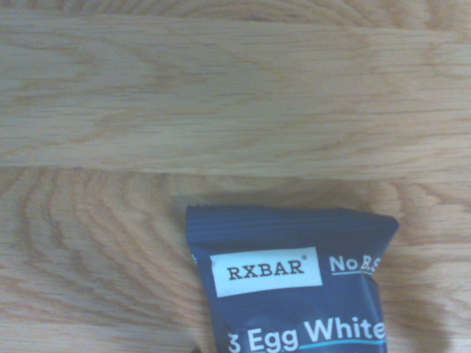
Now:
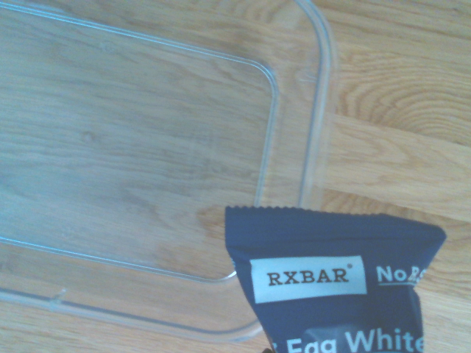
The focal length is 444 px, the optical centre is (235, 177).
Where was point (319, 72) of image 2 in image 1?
out of view
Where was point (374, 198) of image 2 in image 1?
[97, 167]
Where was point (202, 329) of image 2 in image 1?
out of view
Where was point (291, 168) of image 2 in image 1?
out of view
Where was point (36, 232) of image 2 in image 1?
out of view
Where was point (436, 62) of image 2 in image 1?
out of view
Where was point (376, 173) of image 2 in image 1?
[92, 115]
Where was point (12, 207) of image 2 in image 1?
out of view
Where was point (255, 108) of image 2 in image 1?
out of view
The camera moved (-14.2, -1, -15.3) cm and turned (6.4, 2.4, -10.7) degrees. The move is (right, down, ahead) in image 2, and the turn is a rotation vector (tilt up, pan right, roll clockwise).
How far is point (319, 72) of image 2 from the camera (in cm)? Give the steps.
Same point in image 1: out of view, so can't triangulate
Depth ≈ 30.1 cm
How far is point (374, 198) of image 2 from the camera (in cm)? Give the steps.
Same point in image 1: (97, 167)
Lens distortion: small
Without the rotation = (97, 167) rotated by (-6.4, -2.4, 10.7) degrees = (76, 189)
Parallax in x = 76 − 374 = -298 px
Pixels from centre = 76 − 235 = -159 px
Depth = (focal length × move right − pixels from centre × move ahead) / parallax = (444 × (-14.2) − (-159) × (-15.3)) / (-298) = (-6304.8 − 2432.7) / (-298) = -8737.5 / (-298) = 29.3 cm
